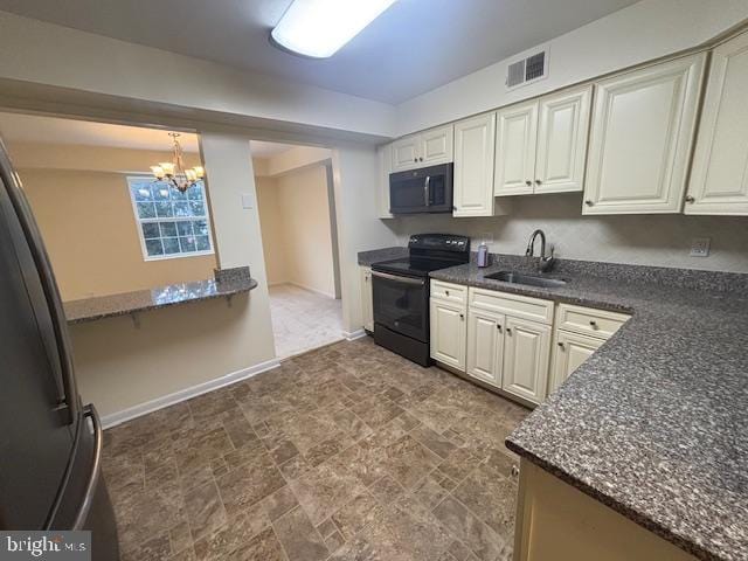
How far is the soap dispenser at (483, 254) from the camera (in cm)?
273.2
